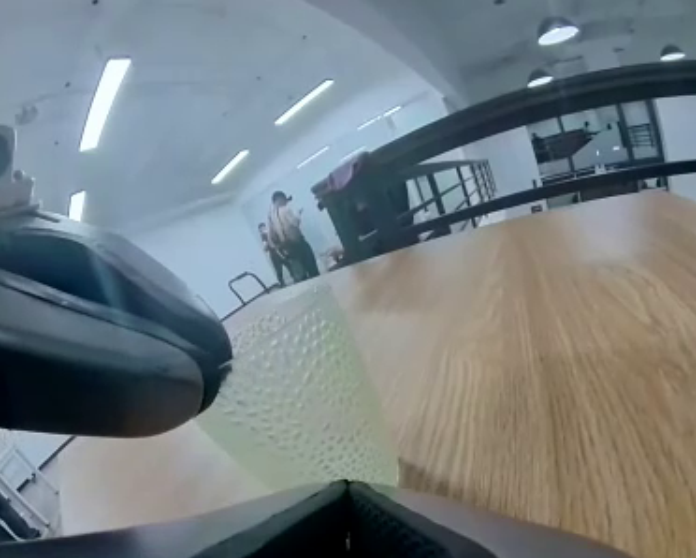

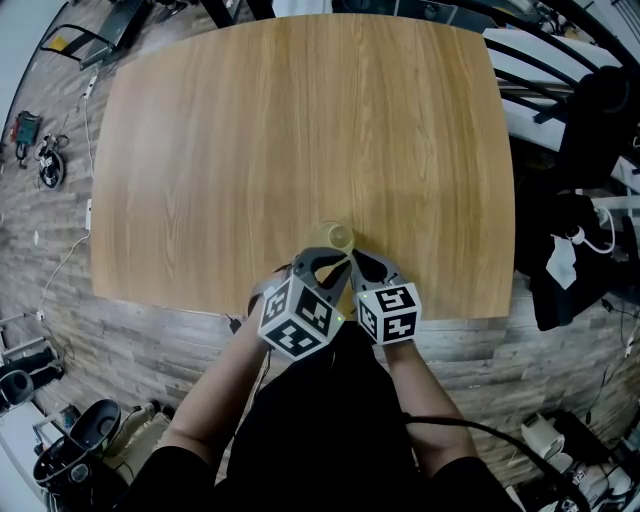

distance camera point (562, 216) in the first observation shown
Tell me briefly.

Around 0.45 m.

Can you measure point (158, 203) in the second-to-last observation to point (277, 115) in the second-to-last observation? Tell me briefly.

Roughly 2.88 m.

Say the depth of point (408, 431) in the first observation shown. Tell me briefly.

Depth: 0.15 m.

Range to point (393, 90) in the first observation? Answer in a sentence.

Point (393, 90) in the first observation sits about 4.77 m away.

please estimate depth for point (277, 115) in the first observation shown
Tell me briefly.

About 5.17 m from the camera.

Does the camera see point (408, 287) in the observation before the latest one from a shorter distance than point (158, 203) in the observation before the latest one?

Yes

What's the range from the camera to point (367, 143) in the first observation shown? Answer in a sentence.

The camera is 5.26 m from point (367, 143) in the first observation shown.

